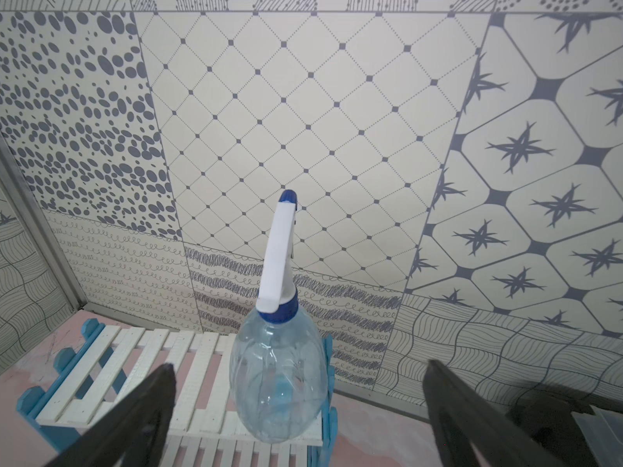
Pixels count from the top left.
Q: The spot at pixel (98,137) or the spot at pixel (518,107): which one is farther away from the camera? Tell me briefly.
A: That would be the spot at pixel (98,137).
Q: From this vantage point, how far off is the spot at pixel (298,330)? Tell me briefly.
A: Looks like 20.0 cm.
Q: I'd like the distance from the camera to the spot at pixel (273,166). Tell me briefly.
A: Close to 37.8 cm.
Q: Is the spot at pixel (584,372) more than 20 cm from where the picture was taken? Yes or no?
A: Yes.
